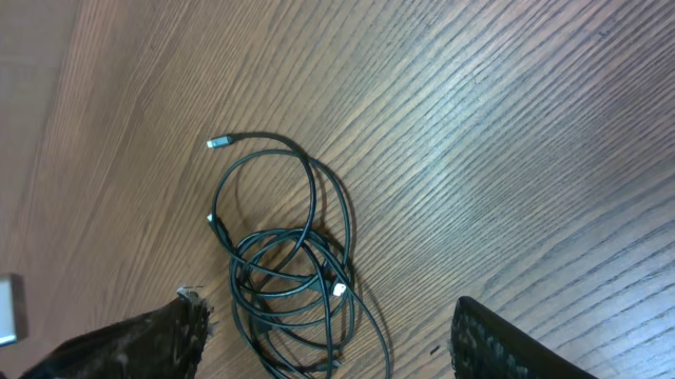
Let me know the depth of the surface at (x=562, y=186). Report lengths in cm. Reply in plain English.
From where the picture was taken, the surface at (x=562, y=186) is about 22.2 centimetres away.

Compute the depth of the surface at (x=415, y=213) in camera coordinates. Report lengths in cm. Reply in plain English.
The surface at (x=415, y=213) is at a depth of 27.3 centimetres.

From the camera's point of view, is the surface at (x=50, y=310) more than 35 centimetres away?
yep

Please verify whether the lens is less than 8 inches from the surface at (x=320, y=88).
nope

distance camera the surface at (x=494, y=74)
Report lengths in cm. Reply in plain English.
The surface at (x=494, y=74) has a depth from the camera of 23.0 centimetres.

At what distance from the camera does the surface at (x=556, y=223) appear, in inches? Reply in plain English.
The camera sees the surface at (x=556, y=223) at a depth of 9.0 inches.

